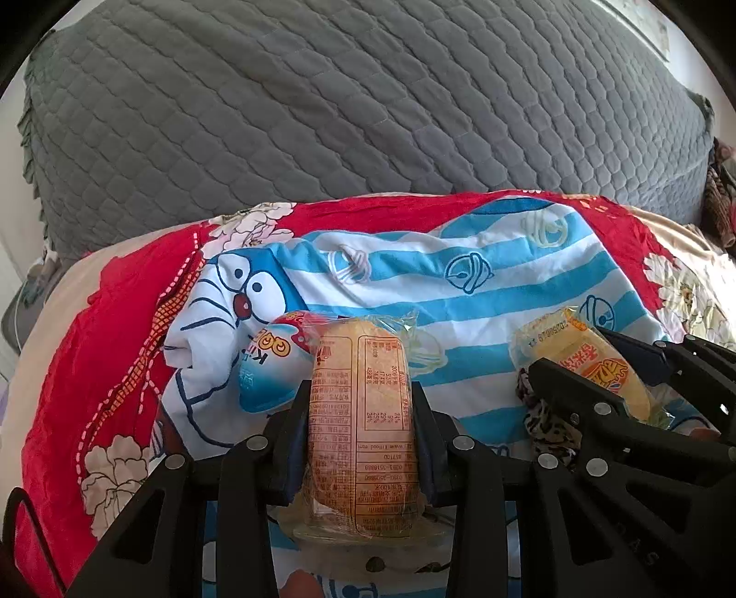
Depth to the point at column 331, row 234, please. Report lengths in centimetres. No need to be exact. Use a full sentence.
Measured from the camera, the point at column 331, row 234 is 20 cm away.
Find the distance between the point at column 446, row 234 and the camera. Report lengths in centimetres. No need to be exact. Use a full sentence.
Relative to the camera, the point at column 446, row 234 sits at a depth of 21 cm.
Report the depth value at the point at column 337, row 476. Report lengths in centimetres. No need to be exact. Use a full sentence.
Relative to the camera, the point at column 337, row 476 sits at a depth of 8 cm.
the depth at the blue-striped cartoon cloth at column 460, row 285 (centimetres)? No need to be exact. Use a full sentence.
The blue-striped cartoon cloth at column 460, row 285 is at a depth of 20 cm.
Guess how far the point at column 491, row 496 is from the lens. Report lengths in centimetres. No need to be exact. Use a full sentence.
The distance from the camera to the point at column 491, row 496 is 6 cm.
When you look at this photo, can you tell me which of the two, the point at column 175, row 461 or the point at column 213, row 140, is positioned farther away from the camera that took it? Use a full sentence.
Of the point at column 175, row 461 and the point at column 213, row 140, the one with the larger depth is the point at column 213, row 140.
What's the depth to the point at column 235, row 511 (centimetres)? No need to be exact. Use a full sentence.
Seen from the camera, the point at column 235, row 511 lies at a depth of 5 cm.
